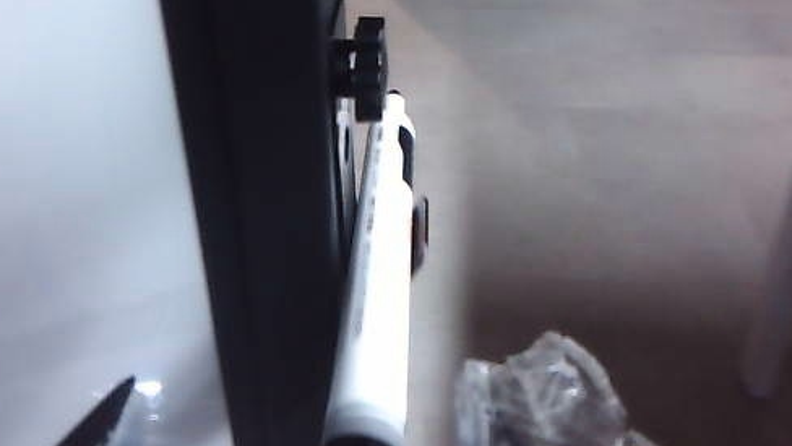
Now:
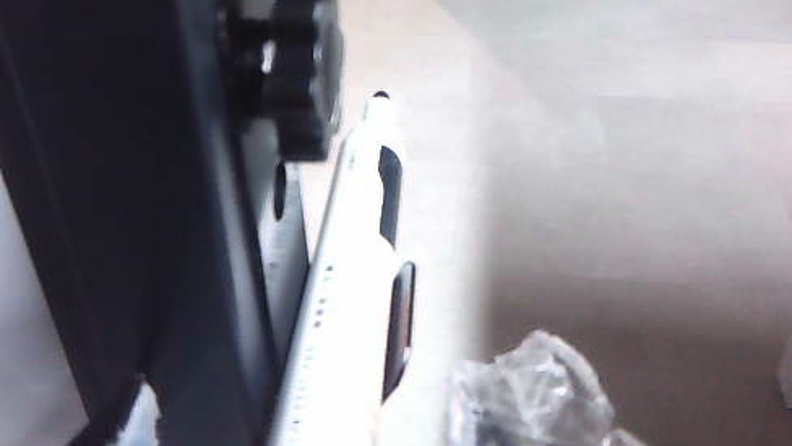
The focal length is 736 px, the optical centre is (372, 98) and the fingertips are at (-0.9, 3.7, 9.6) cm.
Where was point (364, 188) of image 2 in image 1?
[390, 152]
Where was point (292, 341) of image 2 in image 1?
[353, 243]
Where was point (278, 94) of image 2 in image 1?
[359, 81]
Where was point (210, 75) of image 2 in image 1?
[325, 69]
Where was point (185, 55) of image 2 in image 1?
[320, 55]
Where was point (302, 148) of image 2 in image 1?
[375, 111]
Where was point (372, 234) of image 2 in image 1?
[398, 179]
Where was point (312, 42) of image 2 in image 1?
[377, 53]
